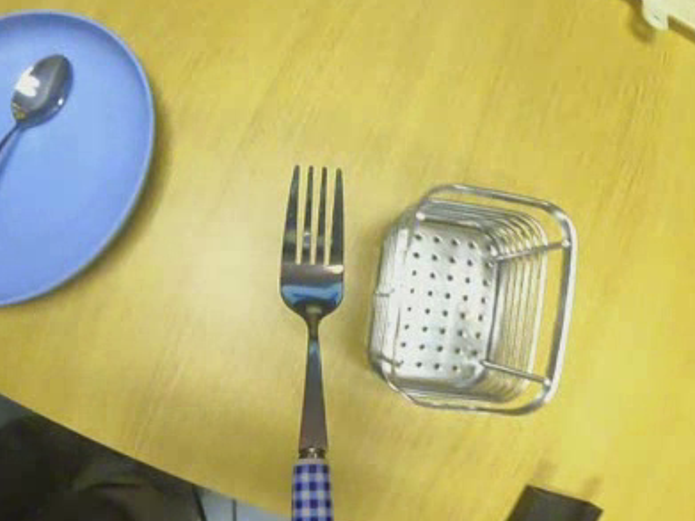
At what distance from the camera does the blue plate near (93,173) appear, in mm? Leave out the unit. 323
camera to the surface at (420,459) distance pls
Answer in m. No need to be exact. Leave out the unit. 0.32
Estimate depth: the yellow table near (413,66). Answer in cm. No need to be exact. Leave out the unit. 36
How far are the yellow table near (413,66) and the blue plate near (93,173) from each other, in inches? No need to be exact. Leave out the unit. 8
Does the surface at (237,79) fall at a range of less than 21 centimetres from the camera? No
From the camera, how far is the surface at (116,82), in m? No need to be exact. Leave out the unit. 0.32
